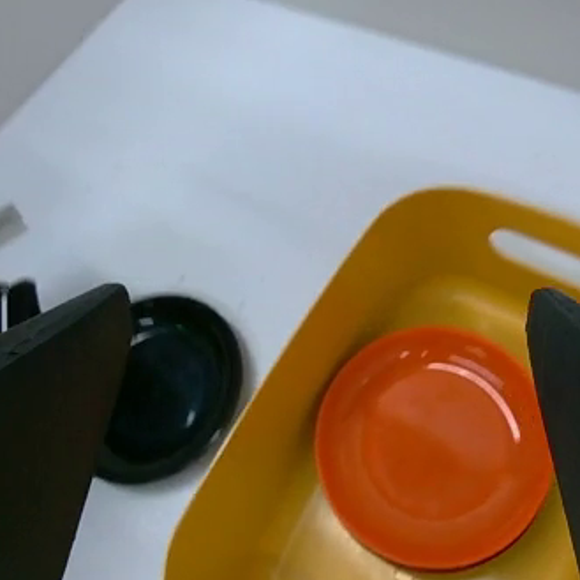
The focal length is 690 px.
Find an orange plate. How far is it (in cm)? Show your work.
Location: (429, 443)
Opposite edges: (404, 330), (458, 569)
Size in the image = sqrt((458 - 404)^2 + (569 - 330)^2) = 245 px
Physical size: about 15.2 cm
Distance = focal length * physical size / size in the image = 690 * 15.2 / 245 = 42.8 cm
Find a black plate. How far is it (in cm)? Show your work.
Location: (178, 399)
Opposite edges: (158, 478), (196, 301)
Size in the image = sqrt((196 - 158)^2 + (478 - 301)^2) = 181 px
Physical size: about 13.7 cm
Distance = focal length * physical size / size in the image = 690 * 13.7 / 181 = 52.2 cm
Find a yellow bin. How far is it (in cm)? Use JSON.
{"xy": [263, 566], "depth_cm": 45.5}
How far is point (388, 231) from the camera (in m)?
0.469
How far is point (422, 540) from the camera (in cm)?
41.6
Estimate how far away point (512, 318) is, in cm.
51.8
